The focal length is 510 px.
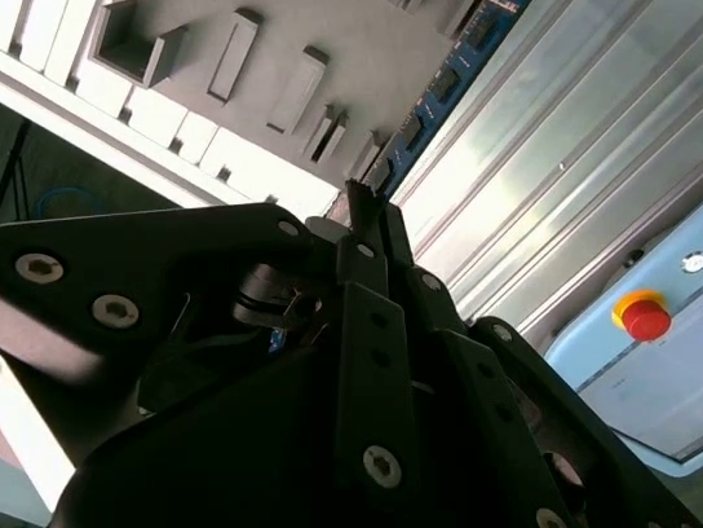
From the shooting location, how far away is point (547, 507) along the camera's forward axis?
0.243 ft

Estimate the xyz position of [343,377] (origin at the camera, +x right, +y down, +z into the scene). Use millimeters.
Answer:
(-1, 18, 80)

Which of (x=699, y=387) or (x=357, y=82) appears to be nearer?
(x=357, y=82)

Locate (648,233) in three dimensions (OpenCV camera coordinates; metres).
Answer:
(0.225, -0.023, 0.395)

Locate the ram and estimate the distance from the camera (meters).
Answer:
(446, 80), 0.156 meters

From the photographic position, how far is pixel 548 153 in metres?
0.362

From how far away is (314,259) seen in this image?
12.0cm

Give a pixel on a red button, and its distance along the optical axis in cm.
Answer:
(648, 317), 36.4 cm

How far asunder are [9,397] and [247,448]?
0.036m

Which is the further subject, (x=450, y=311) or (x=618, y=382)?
(x=618, y=382)

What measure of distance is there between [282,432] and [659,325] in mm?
369

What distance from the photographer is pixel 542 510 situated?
0.073 meters

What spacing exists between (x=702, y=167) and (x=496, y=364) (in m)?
0.353

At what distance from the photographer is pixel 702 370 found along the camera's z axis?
16.75 inches

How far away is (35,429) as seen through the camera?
0.069m

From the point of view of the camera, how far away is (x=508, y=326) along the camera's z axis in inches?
5.28

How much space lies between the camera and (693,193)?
37.7 centimetres

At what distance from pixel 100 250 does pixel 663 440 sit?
0.534 m
